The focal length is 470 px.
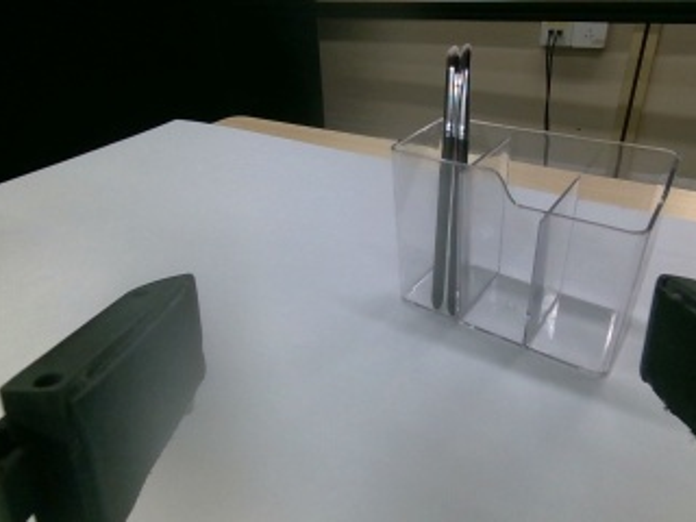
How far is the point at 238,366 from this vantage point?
26.8cm

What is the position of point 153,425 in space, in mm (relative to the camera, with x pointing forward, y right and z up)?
(76, -31, -26)

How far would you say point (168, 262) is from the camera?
14.50 inches

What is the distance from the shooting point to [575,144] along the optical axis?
9.35 inches

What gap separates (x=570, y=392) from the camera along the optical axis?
22.5 centimetres

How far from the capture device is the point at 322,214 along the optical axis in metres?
0.408

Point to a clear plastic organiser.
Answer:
[555, 251]

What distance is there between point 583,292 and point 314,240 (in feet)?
0.697

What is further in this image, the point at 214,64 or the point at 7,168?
the point at 214,64

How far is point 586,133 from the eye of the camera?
4.425ft

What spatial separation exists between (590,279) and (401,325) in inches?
4.39

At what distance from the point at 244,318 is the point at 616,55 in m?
1.327

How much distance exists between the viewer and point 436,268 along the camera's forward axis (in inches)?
10.51

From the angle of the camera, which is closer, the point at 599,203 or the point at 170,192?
the point at 599,203

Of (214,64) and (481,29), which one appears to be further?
(481,29)

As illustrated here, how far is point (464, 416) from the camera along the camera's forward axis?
0.726ft

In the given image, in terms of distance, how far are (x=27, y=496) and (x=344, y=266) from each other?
282 millimetres

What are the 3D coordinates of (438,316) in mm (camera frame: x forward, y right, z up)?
(283, 55, -33)
